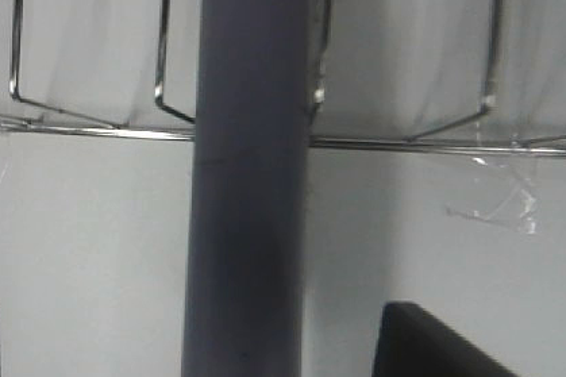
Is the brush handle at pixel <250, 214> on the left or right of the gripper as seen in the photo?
Right

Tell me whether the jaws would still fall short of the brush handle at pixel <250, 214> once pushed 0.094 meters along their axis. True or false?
False

